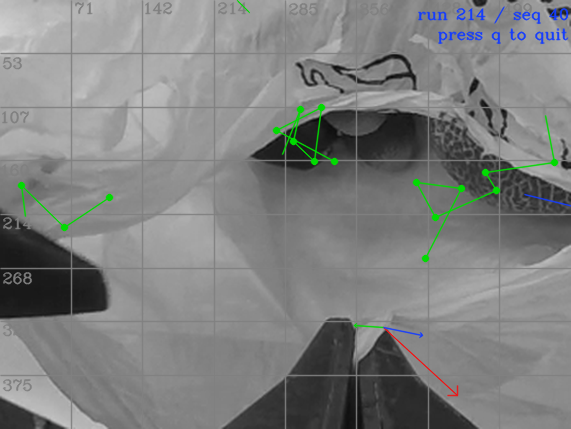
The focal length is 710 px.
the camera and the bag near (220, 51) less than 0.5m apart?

Yes.

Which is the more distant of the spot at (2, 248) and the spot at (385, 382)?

The spot at (2, 248) is farther.

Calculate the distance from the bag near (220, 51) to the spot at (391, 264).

Looks like 0.156m.

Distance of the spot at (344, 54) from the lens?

Somewhere near 0.307m.

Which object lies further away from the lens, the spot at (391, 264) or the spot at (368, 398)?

I think the spot at (391, 264).

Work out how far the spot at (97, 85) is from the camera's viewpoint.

Depth: 0.277m.

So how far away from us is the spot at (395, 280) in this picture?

Close to 0.382m.

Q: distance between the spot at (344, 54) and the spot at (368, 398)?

Around 0.231m.

